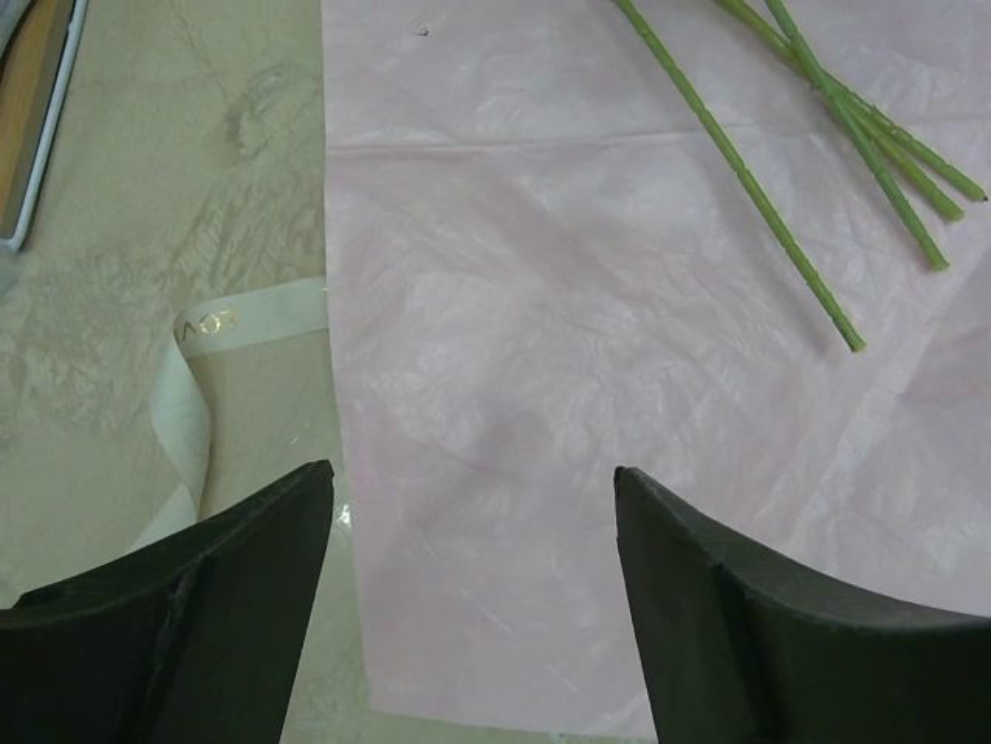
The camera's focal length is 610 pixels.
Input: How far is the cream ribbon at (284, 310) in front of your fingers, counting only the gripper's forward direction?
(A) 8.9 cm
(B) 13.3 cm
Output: B
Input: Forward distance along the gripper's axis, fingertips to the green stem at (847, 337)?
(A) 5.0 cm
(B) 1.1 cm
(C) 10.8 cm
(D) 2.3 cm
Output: C
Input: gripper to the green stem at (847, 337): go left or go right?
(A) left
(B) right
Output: B
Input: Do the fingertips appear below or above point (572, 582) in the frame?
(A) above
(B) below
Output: A
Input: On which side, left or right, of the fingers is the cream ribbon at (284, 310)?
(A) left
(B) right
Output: A
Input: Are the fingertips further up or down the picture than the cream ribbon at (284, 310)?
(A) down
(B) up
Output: A
